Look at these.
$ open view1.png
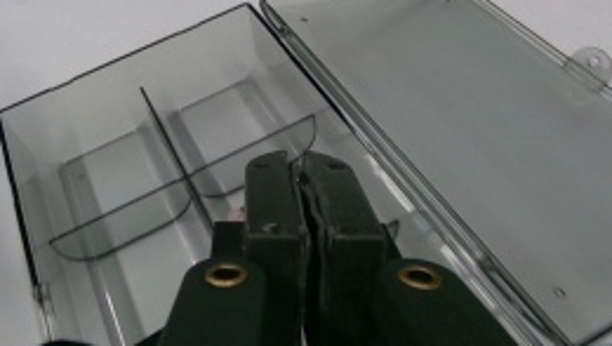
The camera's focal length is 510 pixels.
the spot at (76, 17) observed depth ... 31.0 centimeters
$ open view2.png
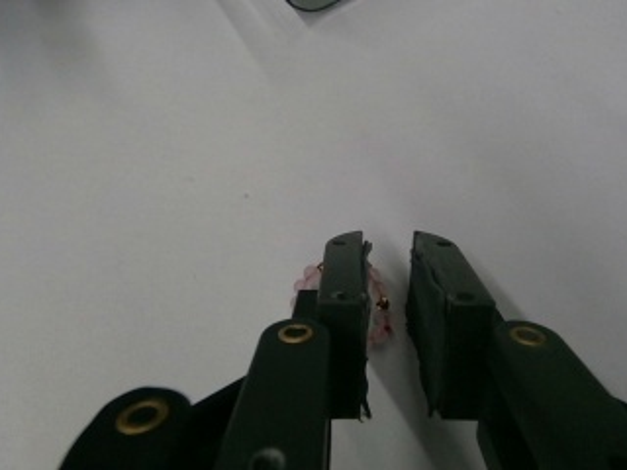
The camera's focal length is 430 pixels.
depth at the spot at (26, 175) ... 17.0 centimeters
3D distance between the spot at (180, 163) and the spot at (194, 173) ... 0.8 centimeters
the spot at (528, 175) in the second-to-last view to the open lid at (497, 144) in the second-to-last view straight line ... 1.8 centimeters
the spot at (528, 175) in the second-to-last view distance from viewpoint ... 22.4 centimeters
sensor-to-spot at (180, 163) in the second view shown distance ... 15.3 centimeters
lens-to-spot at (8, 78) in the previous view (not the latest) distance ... 28.2 centimeters
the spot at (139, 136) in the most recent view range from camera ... 16.5 centimeters
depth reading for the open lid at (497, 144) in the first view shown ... 23.3 centimeters
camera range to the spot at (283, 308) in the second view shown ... 12.0 centimeters
